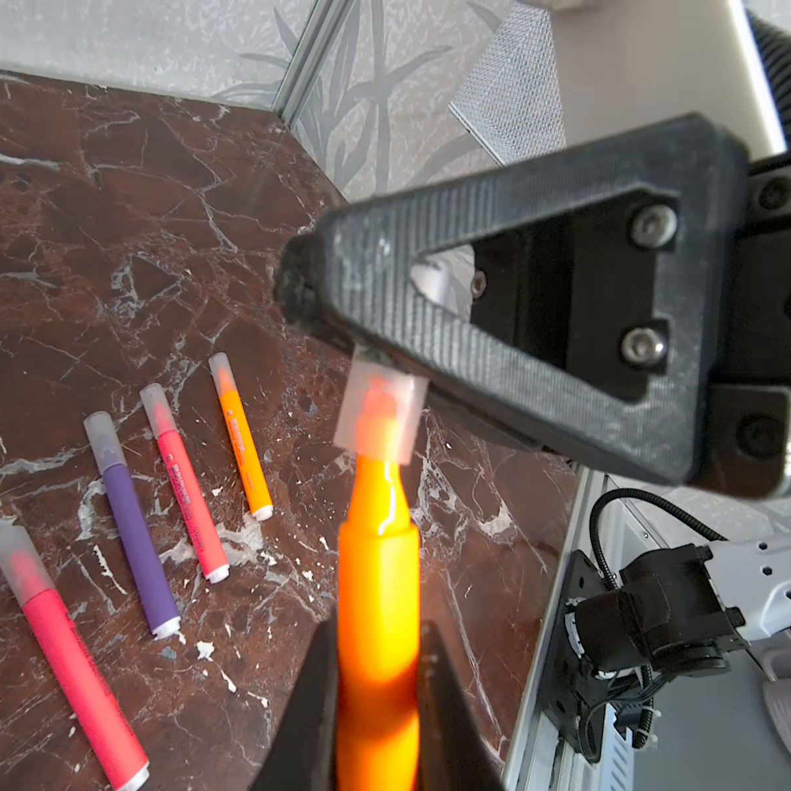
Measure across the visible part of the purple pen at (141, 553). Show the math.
Real size ≈ 13.7 cm
Edge pixels: (93, 413), (170, 636)
Size in the image = √((170 − 93)² + (636 − 413)²) = 236 px
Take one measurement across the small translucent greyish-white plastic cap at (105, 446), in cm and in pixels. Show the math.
Real size ≈ 3.4 cm
Edge pixels: (95, 412), (112, 465)
Size in the image = √((112 − 95)² + (465 − 412)²) = 56 px
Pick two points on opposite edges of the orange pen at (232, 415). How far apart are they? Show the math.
Real size ≈ 13.5 cm
Edge pixels: (214, 354), (265, 520)
Size in the image = √((265 − 214)² + (520 − 354)²) = 174 px
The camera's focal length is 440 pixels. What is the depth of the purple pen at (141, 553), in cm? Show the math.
Distance = focal length × real size ÷ size in the image = 440 × 13.7 ÷ 236 = 25.5 cm
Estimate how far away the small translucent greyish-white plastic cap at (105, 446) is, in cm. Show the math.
Distance = focal length × real size ÷ size in the image = 440 × 3.4 ÷ 56 = 26.7 cm
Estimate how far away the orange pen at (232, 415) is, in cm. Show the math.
Distance = focal length × real size ÷ size in the image = 440 × 13.5 ÷ 174 = 34.1 cm
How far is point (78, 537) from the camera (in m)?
0.255
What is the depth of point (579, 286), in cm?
9.6
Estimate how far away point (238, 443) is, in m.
0.337
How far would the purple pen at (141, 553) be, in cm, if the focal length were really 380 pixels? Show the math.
Distance = focal length × real size ÷ size in the image = 380 × 13.7 ÷ 236 = 22.1 cm
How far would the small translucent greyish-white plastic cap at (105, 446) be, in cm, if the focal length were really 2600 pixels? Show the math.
Distance = focal length × real size ÷ size in the image = 2600 × 3.4 ÷ 56 = 157.9 cm
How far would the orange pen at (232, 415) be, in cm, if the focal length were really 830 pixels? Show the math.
Distance = focal length × real size ÷ size in the image = 830 × 13.5 ÷ 174 = 64.4 cm
